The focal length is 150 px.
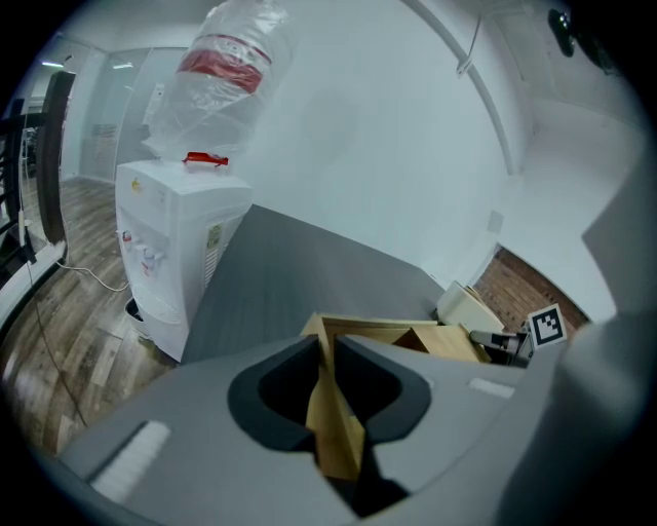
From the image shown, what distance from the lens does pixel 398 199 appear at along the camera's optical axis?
691 millimetres

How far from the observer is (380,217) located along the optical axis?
720mm

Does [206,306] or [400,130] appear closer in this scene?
[206,306]

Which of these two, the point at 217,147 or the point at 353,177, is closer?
the point at 217,147

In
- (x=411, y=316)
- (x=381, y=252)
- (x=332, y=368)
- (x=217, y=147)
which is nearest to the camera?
(x=332, y=368)

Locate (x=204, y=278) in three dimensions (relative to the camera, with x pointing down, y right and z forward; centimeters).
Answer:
(4.4, -33.4, 36.7)

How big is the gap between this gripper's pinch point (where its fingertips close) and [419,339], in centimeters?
13.0

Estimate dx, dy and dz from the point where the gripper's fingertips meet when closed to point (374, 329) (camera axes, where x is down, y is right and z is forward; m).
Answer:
(0.015, 0.042, 0.040)

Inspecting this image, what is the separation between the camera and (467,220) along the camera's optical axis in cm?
91.4

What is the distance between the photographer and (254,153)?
44.3cm

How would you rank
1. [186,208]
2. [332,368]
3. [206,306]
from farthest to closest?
1. [186,208]
2. [206,306]
3. [332,368]

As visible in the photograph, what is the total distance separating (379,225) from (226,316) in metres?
0.746

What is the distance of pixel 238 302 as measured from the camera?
0.189 meters

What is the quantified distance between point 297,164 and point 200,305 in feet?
1.774

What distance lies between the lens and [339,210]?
64.9 centimetres

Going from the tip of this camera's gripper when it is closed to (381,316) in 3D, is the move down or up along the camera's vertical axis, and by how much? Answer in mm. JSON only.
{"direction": "down", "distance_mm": 62}

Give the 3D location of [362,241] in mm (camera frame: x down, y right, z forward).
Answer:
(-109, 191, 777)

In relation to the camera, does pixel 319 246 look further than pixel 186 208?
Yes

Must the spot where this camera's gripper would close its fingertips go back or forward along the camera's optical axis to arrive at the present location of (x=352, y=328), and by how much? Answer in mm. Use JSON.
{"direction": "forward", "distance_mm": 32}

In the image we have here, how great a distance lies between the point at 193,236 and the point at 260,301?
0.216 metres

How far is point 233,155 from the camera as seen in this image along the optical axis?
30.3 centimetres

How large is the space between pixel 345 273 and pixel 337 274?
0.113ft

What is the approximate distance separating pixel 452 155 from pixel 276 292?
1.062m

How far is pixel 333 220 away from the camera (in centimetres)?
66.9

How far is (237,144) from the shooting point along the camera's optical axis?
0.924 ft

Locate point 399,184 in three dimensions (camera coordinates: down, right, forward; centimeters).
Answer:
(-37.1, 34.9, 64.4)

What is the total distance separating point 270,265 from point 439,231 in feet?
3.515
